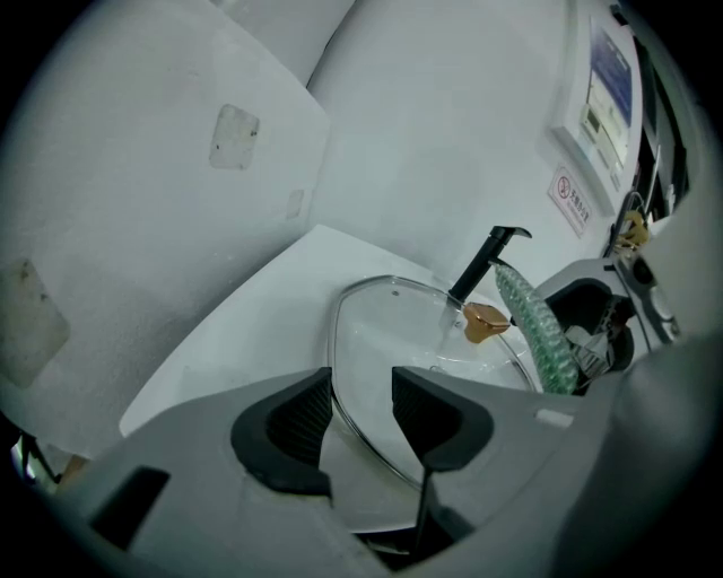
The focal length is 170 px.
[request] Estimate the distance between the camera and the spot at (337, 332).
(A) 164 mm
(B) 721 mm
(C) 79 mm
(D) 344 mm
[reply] A
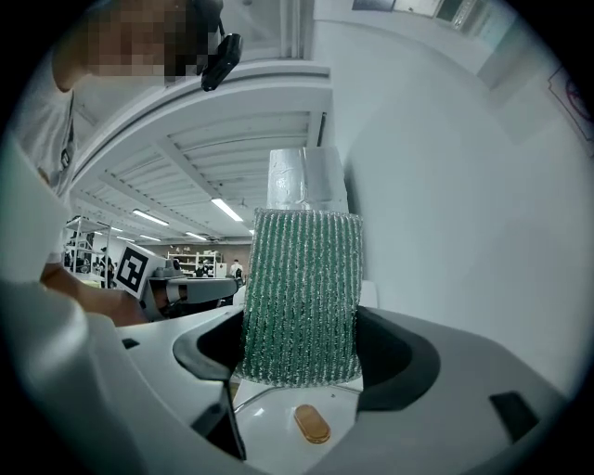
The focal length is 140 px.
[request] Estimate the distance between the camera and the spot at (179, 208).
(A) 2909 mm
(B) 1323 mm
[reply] A
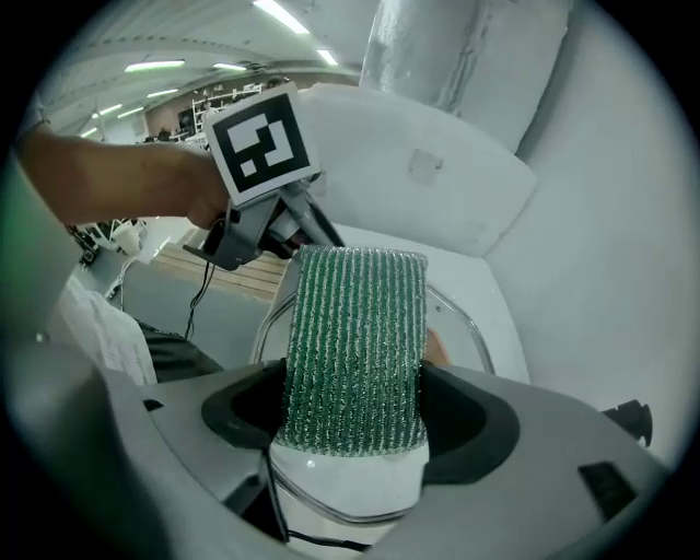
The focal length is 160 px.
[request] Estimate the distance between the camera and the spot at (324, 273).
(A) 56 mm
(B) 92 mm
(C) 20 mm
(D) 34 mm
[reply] B
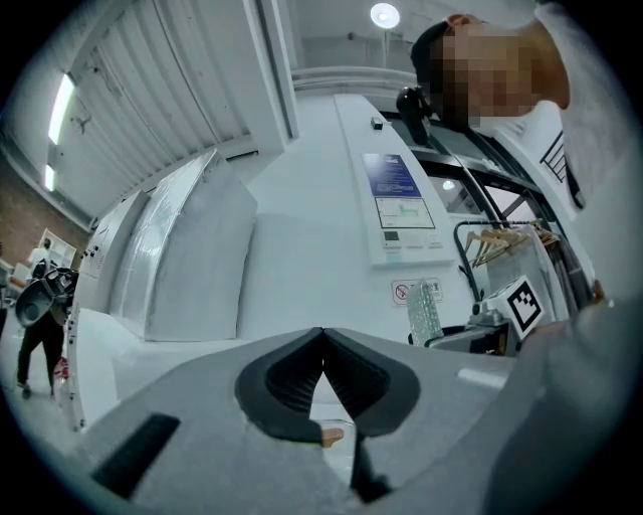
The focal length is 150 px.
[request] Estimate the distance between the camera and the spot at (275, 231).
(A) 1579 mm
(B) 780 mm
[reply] B
